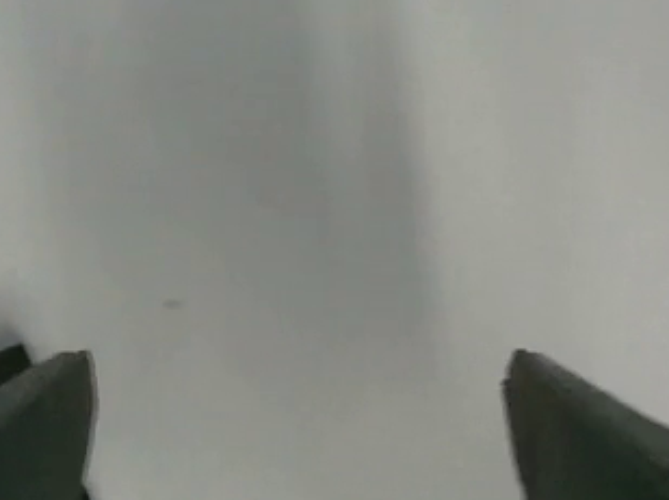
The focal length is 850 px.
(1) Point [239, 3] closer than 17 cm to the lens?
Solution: no
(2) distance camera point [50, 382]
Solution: roughly 12.6 cm
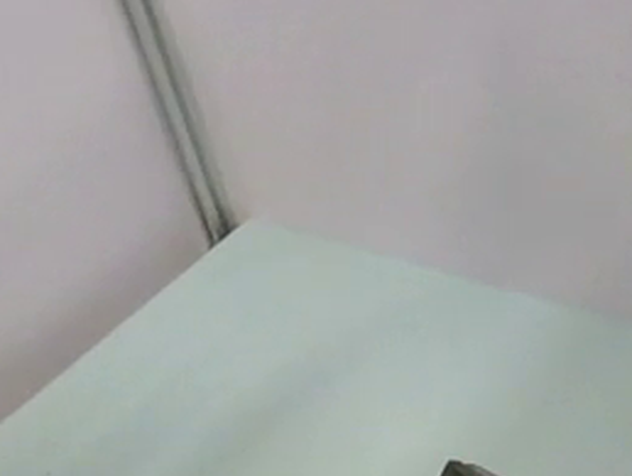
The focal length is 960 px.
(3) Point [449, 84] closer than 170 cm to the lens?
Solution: yes
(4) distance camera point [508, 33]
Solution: roughly 71.0 cm
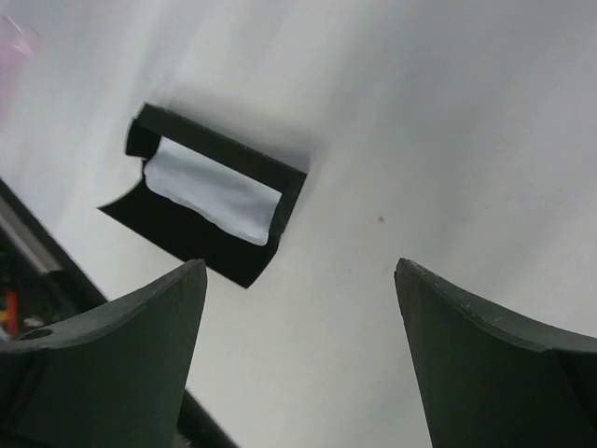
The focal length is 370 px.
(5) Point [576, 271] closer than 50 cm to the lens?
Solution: yes
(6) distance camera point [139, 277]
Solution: roughly 36.4 cm
